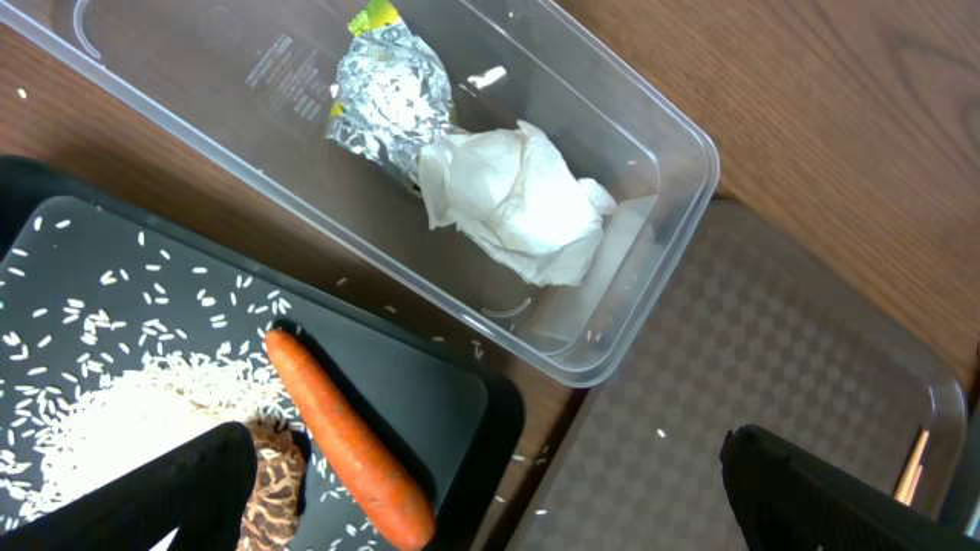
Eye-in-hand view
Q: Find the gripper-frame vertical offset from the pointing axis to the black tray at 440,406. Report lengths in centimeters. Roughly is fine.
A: It's 12 centimeters down in the gripper's frame.
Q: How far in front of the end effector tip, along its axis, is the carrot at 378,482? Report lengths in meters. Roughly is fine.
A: The carrot at 378,482 is 0.11 meters ahead.
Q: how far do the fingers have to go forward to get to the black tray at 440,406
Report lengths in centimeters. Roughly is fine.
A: About 15 centimeters along the axis.
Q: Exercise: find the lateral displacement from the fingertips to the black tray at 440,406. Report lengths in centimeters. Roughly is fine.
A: Something like 3 centimeters to the left.
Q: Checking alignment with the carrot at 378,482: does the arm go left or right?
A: Left, I think.
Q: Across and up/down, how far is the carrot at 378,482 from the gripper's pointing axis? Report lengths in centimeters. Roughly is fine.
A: Move 6 centimeters to the left and 13 centimeters down.
